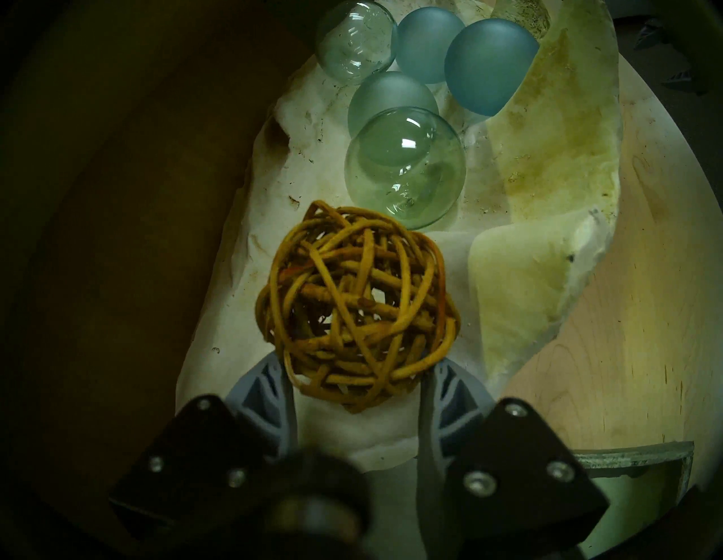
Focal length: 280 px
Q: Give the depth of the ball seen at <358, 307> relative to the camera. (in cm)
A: 9.0 cm
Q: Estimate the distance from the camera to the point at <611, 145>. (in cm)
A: 13.6 cm
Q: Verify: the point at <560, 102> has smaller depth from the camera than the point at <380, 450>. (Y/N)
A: N
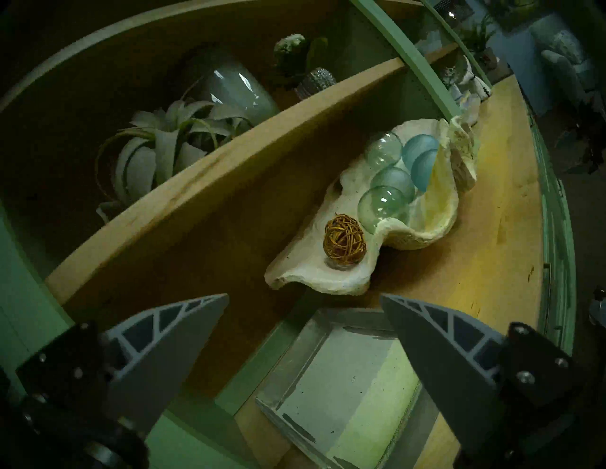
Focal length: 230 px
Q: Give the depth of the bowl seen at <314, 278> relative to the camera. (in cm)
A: 35.6 cm
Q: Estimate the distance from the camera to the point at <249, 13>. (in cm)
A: 36.1 cm
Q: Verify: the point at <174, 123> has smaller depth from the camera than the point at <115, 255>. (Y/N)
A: N
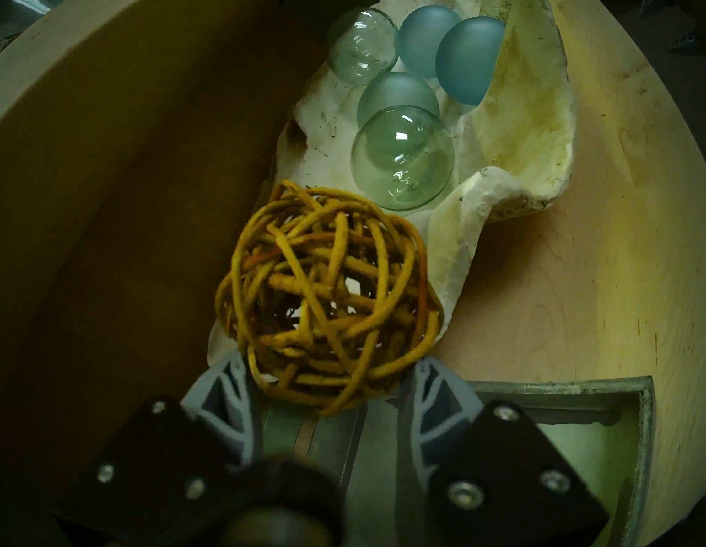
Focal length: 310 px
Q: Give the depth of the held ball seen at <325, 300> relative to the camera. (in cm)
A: 9.2 cm
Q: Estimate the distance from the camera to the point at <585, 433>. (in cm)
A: 17.3 cm
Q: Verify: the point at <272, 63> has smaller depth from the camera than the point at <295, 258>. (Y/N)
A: N
